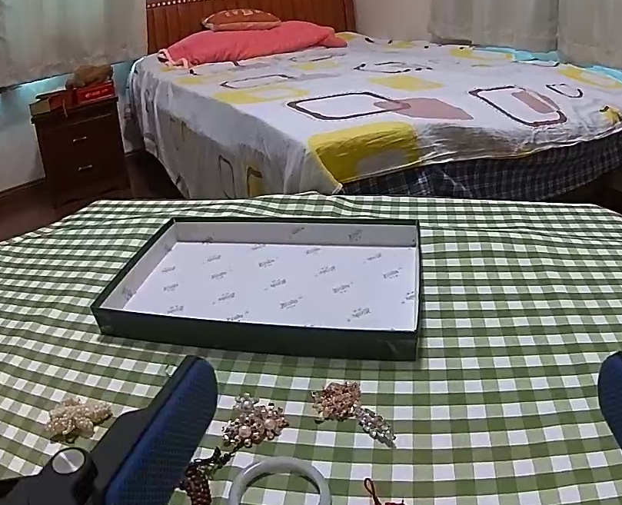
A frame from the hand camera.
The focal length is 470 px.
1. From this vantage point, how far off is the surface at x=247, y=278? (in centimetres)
53.7
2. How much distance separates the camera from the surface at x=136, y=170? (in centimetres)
249.1
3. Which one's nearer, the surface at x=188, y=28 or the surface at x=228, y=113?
surface at x=228, y=113
